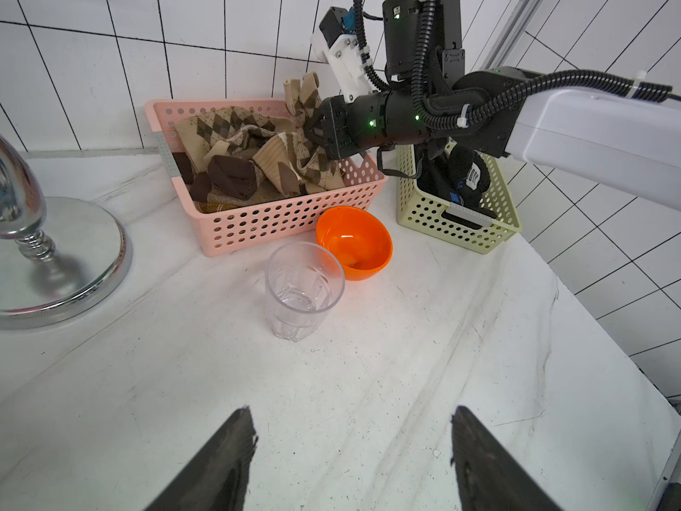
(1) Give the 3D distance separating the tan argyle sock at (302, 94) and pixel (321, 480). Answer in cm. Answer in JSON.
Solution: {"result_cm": 42.9}
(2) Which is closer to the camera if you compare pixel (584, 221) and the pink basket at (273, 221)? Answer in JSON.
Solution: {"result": "pink basket at (273, 221)"}
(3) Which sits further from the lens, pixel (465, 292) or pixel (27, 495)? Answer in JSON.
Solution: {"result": "pixel (465, 292)"}
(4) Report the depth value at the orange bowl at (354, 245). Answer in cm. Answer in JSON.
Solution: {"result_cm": 43.6}
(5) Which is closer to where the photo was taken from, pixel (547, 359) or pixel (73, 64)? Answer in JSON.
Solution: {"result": "pixel (73, 64)"}
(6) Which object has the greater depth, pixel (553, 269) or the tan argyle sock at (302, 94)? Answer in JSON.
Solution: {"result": "pixel (553, 269)"}
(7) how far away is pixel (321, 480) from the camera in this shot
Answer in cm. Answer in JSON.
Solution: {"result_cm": 27.6}
